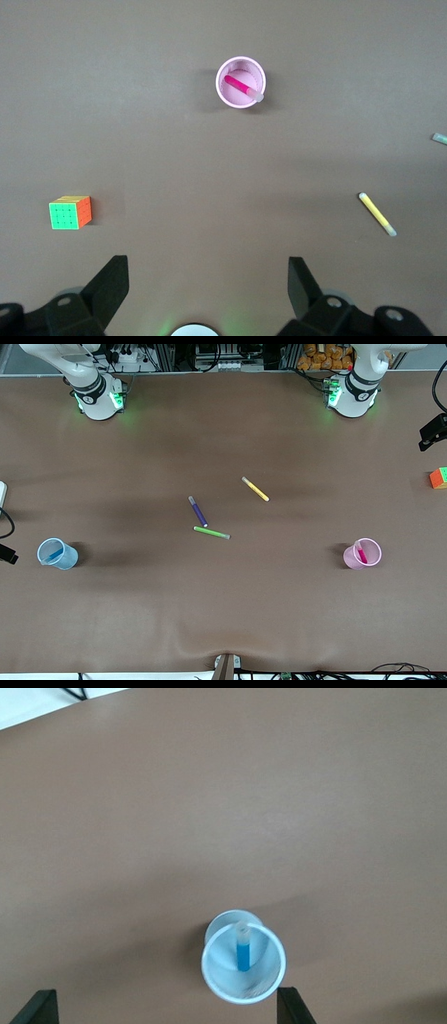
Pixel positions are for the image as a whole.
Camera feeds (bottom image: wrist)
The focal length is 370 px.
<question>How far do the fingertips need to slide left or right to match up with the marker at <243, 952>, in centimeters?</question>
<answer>7.4 cm right to line up with the marker at <243, 952>.</answer>
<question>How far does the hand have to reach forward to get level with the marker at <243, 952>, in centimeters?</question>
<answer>Roughly 26.2 cm ahead of the tips.</answer>
